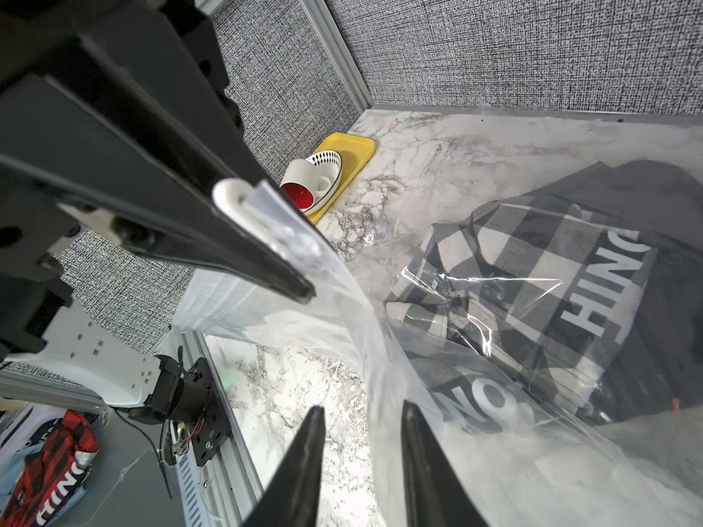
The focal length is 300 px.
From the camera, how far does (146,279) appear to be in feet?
2.513

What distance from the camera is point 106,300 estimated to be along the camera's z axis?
734 mm

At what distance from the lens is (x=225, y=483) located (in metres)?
0.475

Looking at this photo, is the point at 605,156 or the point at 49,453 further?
the point at 49,453

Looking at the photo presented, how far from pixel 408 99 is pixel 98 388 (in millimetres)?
842

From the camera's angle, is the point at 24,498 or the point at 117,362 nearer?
the point at 117,362

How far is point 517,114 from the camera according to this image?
54.1cm

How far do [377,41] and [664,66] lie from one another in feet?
1.849

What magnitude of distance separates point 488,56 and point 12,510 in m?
1.297

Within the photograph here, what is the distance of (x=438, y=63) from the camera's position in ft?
2.080

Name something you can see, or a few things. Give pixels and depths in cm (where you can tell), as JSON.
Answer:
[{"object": "white clip", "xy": [235, 196]}, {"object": "folded shirt", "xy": [545, 283], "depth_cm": 29.2}]

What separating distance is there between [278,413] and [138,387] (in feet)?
0.698

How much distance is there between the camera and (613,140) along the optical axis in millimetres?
412

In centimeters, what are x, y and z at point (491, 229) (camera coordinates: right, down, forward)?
(17.4, -3.9, 35.7)

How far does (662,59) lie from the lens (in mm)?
371

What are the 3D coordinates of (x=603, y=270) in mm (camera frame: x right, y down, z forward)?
(241, 6, 271)

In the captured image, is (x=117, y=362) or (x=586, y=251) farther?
(x=117, y=362)

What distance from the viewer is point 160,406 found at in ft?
1.619
